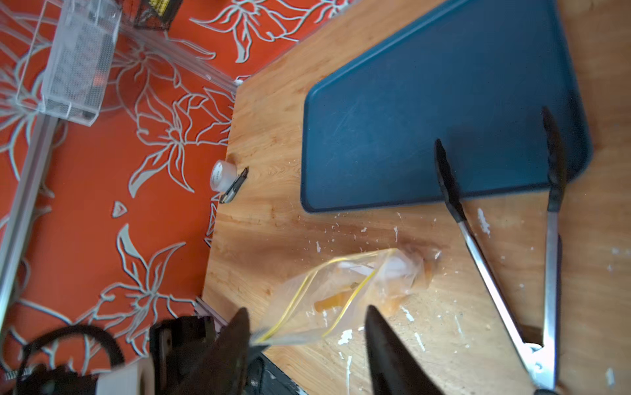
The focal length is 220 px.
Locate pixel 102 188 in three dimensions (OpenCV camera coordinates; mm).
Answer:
(-556, -9, 595)

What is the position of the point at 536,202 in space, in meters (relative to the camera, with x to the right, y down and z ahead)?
(0.237, 0.009, 0.229)

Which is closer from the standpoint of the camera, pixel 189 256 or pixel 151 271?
pixel 151 271

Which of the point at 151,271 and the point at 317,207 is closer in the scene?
the point at 317,207

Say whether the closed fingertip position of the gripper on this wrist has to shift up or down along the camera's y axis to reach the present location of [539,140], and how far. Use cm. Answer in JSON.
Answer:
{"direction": "up", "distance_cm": 10.2}

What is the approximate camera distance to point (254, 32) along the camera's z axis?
24.84 inches

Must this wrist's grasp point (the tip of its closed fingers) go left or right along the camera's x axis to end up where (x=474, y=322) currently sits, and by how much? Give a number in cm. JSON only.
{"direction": "right", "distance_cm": 18.4}

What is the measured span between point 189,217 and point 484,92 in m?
0.80

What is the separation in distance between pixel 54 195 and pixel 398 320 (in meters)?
0.79

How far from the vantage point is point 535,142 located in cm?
23.5

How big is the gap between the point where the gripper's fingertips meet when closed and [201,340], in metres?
0.17

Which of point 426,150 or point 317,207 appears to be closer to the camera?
point 426,150

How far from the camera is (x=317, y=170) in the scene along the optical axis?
0.45 metres

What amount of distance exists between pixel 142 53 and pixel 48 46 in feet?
0.68

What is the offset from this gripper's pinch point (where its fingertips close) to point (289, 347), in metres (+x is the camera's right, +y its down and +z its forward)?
(-0.037, 0.227, 0.331)

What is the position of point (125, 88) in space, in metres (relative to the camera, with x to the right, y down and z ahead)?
(-0.530, -0.281, 0.639)

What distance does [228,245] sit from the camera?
66.4 centimetres

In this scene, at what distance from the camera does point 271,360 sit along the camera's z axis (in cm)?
45.2

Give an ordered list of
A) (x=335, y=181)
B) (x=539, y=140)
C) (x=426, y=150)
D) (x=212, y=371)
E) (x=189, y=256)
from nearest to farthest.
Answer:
1. (x=212, y=371)
2. (x=539, y=140)
3. (x=426, y=150)
4. (x=335, y=181)
5. (x=189, y=256)

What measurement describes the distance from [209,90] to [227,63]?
114 mm

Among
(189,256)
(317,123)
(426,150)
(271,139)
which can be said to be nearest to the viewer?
(426,150)

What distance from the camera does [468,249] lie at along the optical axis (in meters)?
0.24

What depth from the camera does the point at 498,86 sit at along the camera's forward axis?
26.5cm

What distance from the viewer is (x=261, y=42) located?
2.164 feet

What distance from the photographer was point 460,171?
278 millimetres

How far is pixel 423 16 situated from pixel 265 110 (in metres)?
0.44

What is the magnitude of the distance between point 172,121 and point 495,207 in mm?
837
